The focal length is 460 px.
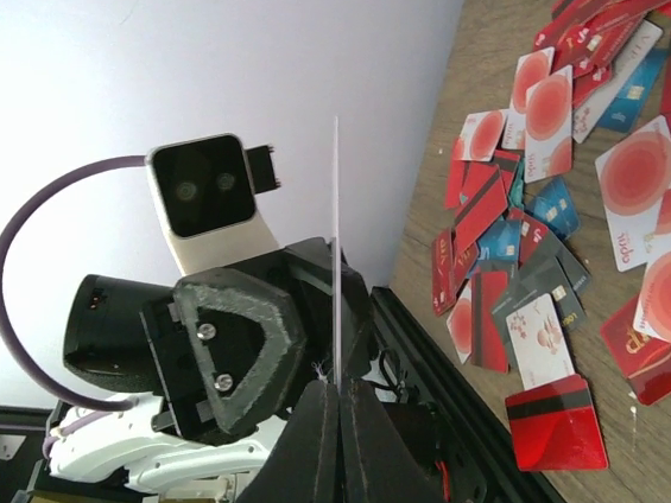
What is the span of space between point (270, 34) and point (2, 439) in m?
0.794

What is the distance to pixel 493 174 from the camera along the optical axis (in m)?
0.443

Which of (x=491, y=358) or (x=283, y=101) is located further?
(x=283, y=101)

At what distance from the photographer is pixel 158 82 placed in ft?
1.925

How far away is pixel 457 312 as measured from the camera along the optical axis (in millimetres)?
474

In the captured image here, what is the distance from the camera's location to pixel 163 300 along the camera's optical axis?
0.210 metres

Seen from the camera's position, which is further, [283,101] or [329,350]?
[283,101]

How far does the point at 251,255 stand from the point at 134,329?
0.296 feet

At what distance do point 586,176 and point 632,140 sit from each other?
0.139 feet

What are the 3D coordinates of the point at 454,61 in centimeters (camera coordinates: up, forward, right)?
(24.4, 58.5, 15.2)

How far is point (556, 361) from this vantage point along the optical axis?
13.08 inches

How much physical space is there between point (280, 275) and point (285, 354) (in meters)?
0.072

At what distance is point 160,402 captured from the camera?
355 mm

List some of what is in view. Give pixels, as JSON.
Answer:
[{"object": "card", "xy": [336, 253]}]

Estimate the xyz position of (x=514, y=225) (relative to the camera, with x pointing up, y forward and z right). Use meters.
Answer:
(0.022, 0.397, 0.154)

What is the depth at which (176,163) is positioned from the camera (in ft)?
0.674

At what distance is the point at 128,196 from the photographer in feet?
1.995

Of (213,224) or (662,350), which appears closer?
(213,224)
